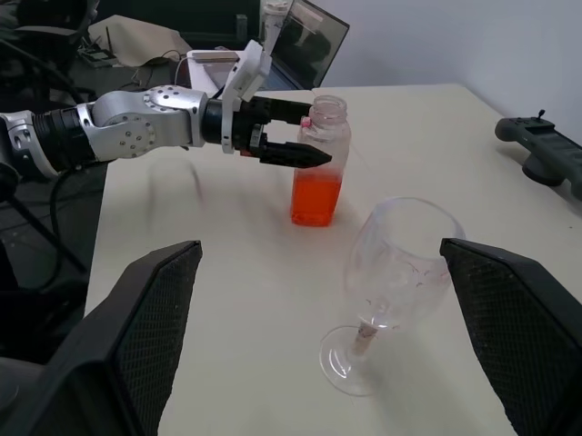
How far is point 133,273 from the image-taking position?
2.98 inches

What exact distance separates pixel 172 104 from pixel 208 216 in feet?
0.47

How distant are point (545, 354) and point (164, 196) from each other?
46.4 cm

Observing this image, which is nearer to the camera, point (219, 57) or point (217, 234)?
point (217, 234)

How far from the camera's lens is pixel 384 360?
332 millimetres

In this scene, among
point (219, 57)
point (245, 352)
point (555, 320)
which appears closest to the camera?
point (555, 320)

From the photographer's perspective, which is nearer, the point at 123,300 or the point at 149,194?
the point at 123,300

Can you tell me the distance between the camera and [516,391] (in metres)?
0.07

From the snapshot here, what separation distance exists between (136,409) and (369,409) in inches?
11.22

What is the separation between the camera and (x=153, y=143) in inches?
15.58

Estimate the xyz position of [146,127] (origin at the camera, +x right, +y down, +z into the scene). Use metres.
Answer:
(-0.149, -0.096, 0.379)

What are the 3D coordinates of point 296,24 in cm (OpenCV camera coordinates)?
(2.8, -62.9, 114.8)

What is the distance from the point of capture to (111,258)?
1.259ft

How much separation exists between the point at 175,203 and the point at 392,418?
0.34 m

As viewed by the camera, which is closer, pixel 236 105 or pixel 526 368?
pixel 526 368

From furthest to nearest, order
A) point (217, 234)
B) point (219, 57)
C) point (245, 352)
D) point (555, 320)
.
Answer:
point (219, 57) > point (217, 234) > point (245, 352) > point (555, 320)

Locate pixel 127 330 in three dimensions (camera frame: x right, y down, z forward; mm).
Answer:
(-27, 19, 60)

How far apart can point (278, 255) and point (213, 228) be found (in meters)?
0.09

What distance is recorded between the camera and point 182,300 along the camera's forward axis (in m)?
0.09

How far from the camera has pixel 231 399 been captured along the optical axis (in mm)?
294

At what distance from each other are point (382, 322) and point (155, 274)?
0.683 feet

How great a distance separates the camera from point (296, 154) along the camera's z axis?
0.39 meters

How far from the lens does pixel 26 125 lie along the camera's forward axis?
1.152ft
